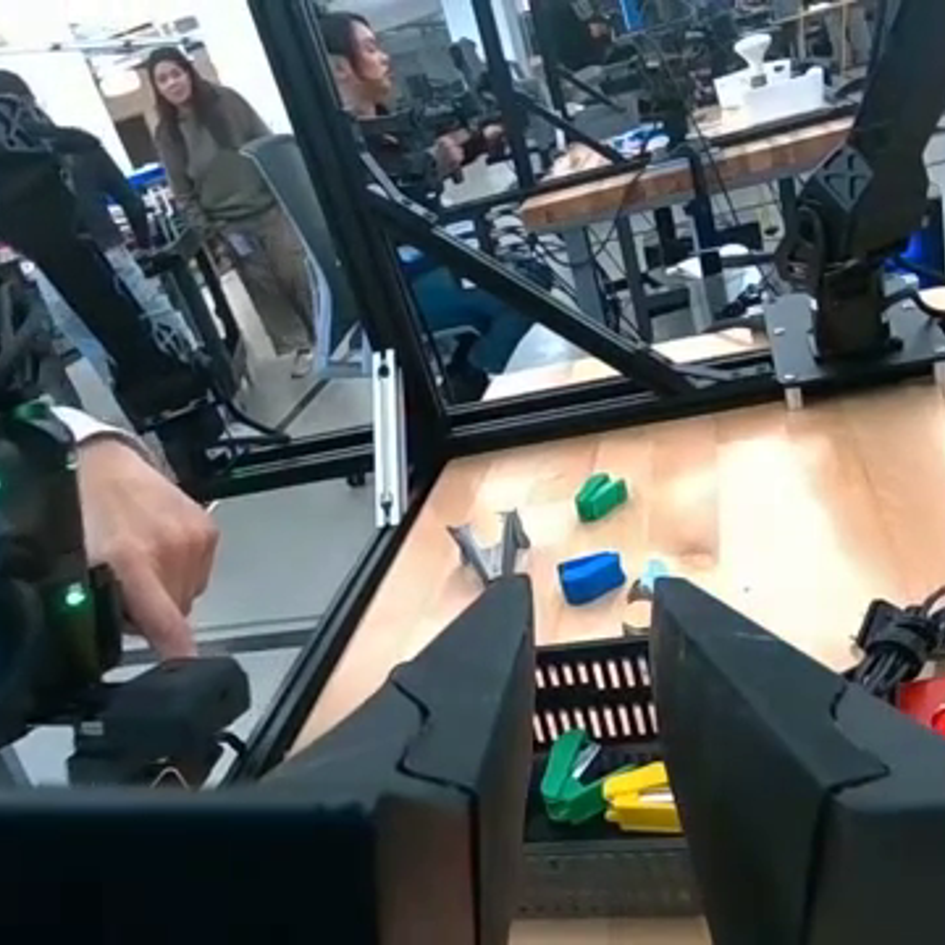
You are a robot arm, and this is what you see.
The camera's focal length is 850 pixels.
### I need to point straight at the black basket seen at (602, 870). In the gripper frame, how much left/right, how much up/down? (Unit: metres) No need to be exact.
right: 0.02 m / down: 0.19 m

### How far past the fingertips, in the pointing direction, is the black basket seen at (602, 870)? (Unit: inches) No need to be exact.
approximately 6 in

